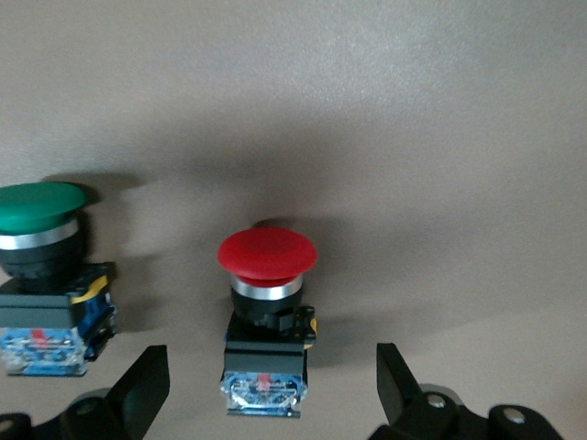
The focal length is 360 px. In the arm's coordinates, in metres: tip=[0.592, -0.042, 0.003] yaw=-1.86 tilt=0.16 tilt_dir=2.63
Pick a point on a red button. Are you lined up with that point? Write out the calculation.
Red button: at (266, 312)
Going straight down, the gripper lands at: (272, 350)
Offset right in the image: about 0.000 m
Offset up in the image: about 0.028 m
Image right, in the arm's axes = (cos(yaw), sin(yaw)) = (cos(-1.86), sin(-1.86)) = (-0.285, -0.958)
Image up, in the arm's axes = (-sin(yaw), cos(yaw)) = (0.958, -0.285)
Move = offset right * image right + offset up * image up = 0.000 * (-0.285, -0.958) + 0.028 * (0.958, -0.285) = (0.027, -0.008) m
New position = tip + move = (0.592, -0.042) + (0.027, -0.008) = (0.619, -0.050) m
Length of the move = sqrt(0.027^2 + (-0.008)^2) = 0.028 m
Lined up (within 0.02 m)? 0.028 >= 0.02, so no
